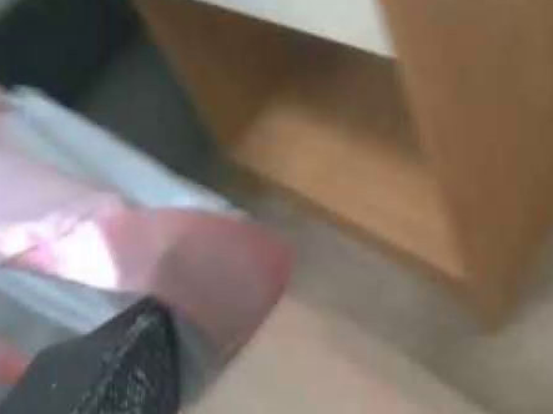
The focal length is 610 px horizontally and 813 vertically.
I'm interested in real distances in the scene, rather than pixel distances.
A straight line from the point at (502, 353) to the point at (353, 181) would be 224 millimeters long.
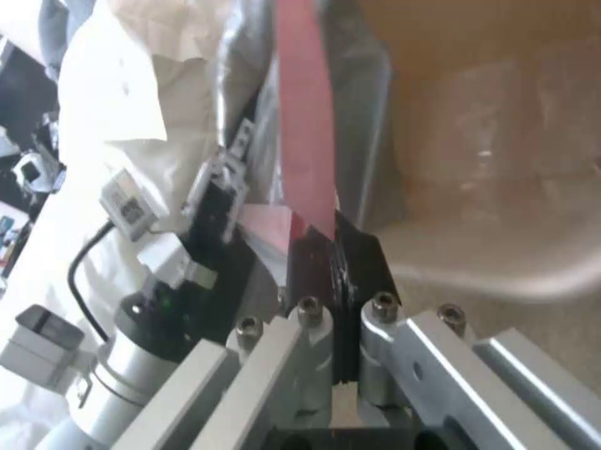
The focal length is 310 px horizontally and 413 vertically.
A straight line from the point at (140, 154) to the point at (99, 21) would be 151 millimeters long.
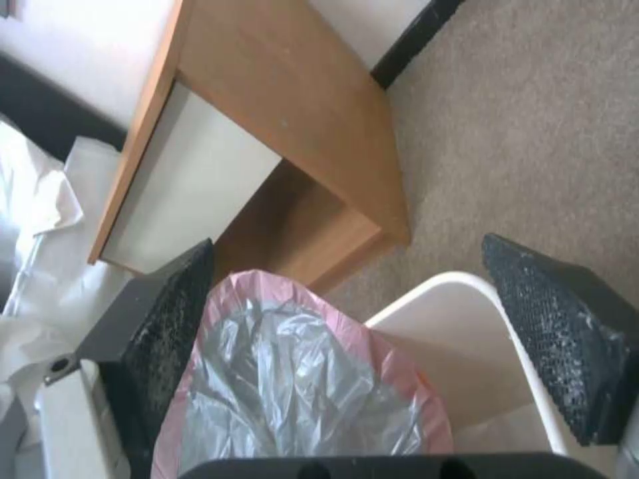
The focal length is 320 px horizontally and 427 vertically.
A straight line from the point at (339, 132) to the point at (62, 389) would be 526 millimeters long.
